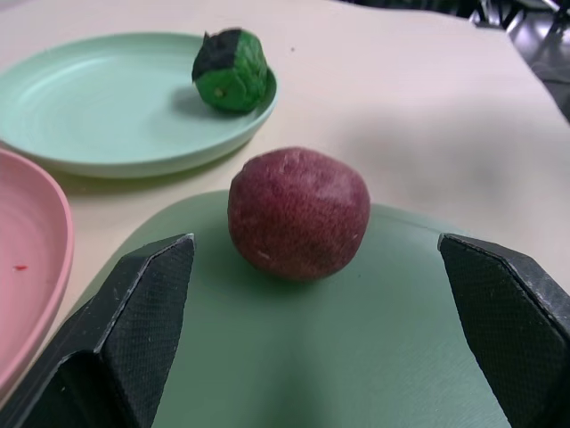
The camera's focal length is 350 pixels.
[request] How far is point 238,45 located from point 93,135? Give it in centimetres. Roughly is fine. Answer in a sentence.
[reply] The distance is about 12 cm.
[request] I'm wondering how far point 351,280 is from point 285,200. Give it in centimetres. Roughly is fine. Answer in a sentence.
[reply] I'd say 6 cm.
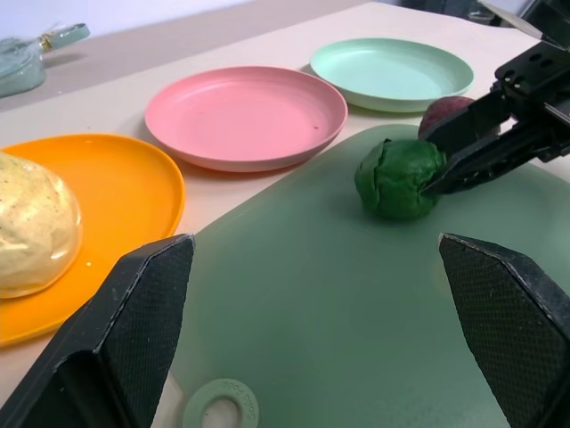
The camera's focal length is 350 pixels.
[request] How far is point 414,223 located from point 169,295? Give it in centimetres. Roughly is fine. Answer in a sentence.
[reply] The distance is about 21 cm.
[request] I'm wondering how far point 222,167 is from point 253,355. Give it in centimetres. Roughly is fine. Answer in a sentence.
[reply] I'd say 15 cm.
